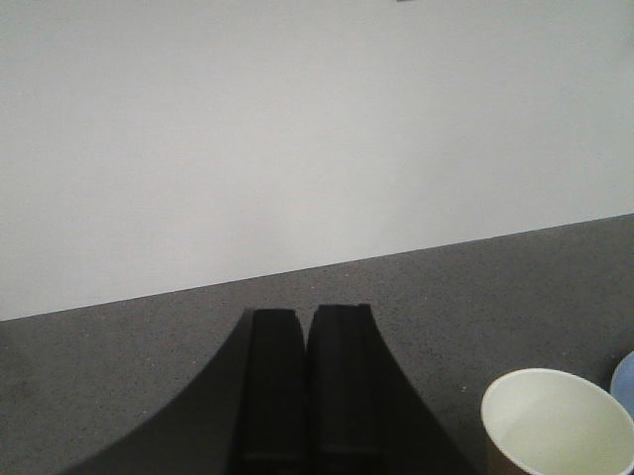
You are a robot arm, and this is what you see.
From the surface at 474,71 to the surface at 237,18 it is 31.4 centimeters.
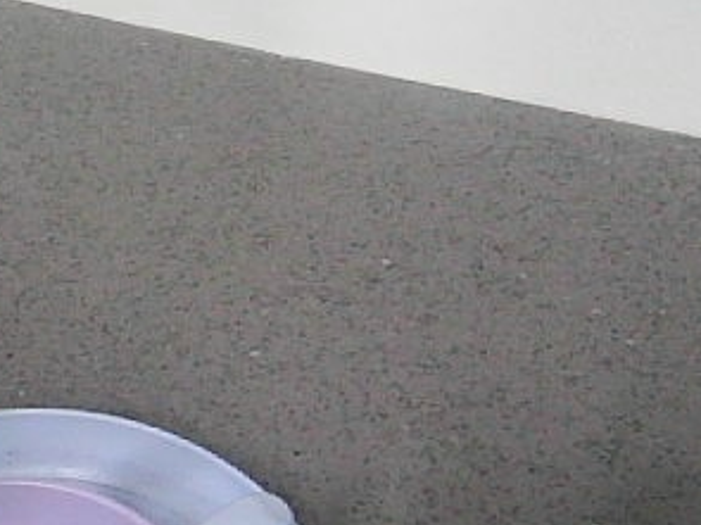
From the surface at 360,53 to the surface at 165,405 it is 25.8 centimeters.
